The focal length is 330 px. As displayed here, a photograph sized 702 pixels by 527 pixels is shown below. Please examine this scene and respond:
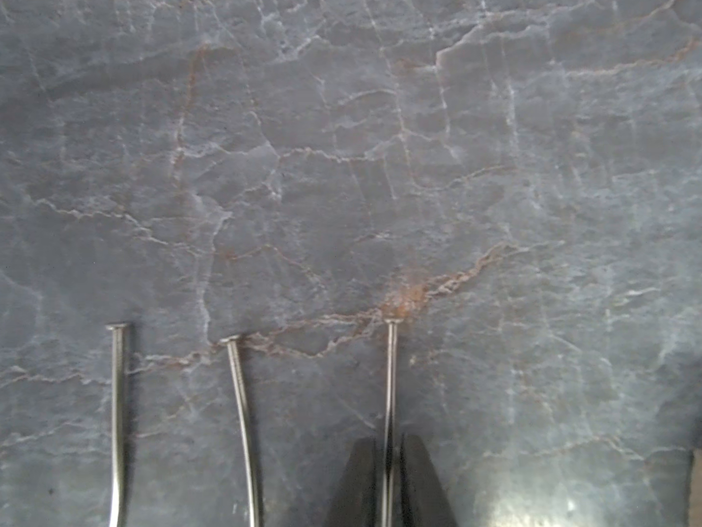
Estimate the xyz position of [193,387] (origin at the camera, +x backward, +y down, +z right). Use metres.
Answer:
(-0.107, 0.036, -0.048)

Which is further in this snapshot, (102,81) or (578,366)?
(102,81)

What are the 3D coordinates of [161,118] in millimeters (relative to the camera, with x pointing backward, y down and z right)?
(-114, -44, -61)

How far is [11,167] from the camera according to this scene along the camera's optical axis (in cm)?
11.9

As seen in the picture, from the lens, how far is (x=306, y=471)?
10.2 cm

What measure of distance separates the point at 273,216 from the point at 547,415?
0.336ft

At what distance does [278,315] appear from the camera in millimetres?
106

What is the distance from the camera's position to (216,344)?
10.7 centimetres

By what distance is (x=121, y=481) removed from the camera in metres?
0.11

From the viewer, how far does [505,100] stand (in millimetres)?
102

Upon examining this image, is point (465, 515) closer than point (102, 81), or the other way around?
point (465, 515)

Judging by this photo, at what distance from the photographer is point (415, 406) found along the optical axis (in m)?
0.10

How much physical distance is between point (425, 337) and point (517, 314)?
29mm

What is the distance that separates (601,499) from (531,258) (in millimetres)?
70

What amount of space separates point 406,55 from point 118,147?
97 mm

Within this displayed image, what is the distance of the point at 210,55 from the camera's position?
0.374 ft

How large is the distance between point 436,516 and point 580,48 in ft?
0.43

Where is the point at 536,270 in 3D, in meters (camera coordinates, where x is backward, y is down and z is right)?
(-0.098, 0.002, 0.058)

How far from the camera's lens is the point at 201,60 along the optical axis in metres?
0.11

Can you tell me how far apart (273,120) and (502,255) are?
0.08 metres
